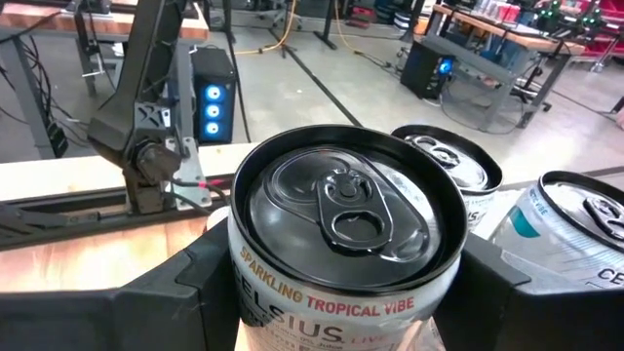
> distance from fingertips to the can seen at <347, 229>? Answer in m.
0.039 meters.
